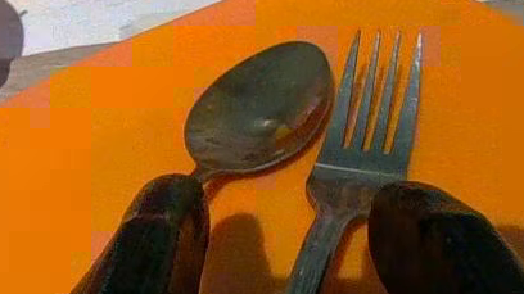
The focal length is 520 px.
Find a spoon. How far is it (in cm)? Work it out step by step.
Position in the image: (258, 108)
Edges: (185, 147), (333, 78)
Span in the image = sqrt((333 - 185)^2 + (147 - 78)^2) = 163 px
Physical span: about 4.6 cm
Depth = focal length * physical span / span in the image = 520 * 4.6 / 163 = 14.7 cm
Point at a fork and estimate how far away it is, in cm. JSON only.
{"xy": [360, 144], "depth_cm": 13.6}
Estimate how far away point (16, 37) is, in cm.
25.3
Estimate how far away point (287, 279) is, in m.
0.112
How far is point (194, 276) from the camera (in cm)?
9.3
